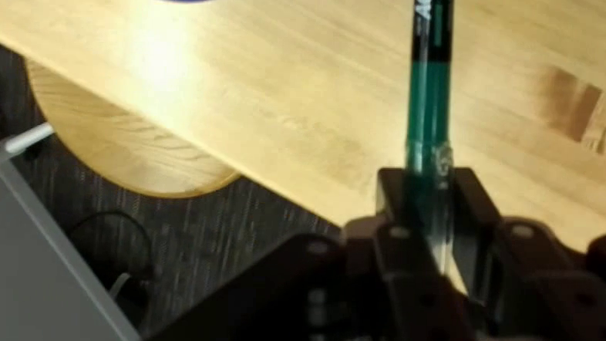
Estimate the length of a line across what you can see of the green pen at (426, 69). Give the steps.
Physical span ≈ 1.0 cm
Opposite edges: (411, 69), (449, 70)
Span in the image = √((449 - 411)² + (70 - 69)²) = 38 px
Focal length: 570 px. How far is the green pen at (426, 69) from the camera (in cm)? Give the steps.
Depth = focal length × physical span / span in the image = 570 × 1.0 / 38 = 15.0 cm
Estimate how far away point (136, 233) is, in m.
1.563
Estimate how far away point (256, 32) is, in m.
0.285
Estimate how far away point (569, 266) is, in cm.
11.4
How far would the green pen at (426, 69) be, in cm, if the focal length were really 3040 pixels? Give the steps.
Depth = focal length × physical span / span in the image = 3040 × 1.0 / 38 = 80.0 cm
